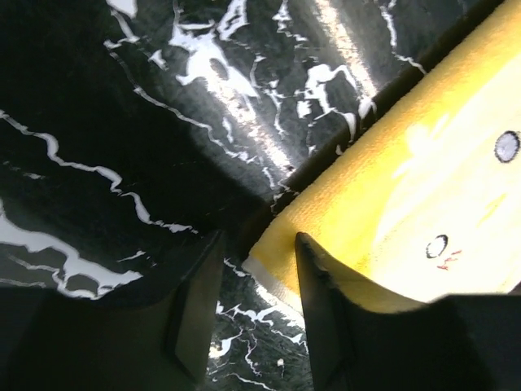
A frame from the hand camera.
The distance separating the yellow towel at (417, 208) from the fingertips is 97 millimeters.
